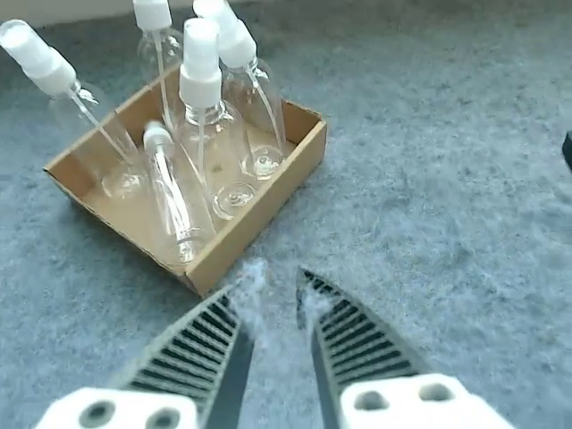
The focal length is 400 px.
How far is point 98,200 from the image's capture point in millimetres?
319

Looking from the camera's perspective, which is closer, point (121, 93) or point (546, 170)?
point (546, 170)

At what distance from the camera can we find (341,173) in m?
0.31

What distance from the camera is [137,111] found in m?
0.33

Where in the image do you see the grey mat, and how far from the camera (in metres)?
(447,231), 0.275 metres

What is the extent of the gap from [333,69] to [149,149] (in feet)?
0.58

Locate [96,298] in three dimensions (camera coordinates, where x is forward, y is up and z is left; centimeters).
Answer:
(27.8, -5.8, 13.0)

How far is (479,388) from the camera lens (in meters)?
0.23

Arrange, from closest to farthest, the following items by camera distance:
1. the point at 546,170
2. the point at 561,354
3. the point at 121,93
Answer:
the point at 561,354 < the point at 546,170 < the point at 121,93

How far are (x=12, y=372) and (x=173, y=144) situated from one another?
0.19 metres

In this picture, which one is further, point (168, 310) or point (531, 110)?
point (531, 110)

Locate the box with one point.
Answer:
[268, 205]

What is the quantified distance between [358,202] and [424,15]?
22.4 cm

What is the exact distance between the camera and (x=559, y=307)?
0.796 feet

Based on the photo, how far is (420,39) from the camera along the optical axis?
1.231 ft

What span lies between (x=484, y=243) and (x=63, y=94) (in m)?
0.28

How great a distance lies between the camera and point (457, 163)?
0.30 m

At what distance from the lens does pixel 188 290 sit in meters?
0.27

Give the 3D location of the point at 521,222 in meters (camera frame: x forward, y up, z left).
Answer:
(0.273, -0.006, -0.159)
